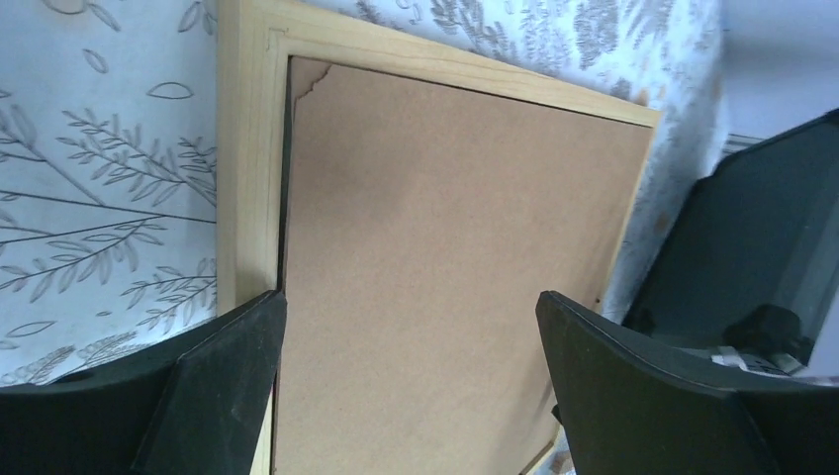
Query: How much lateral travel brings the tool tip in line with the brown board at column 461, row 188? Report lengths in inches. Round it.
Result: 1 inch to the right
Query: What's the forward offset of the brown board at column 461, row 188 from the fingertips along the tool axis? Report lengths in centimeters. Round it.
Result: 8 centimeters
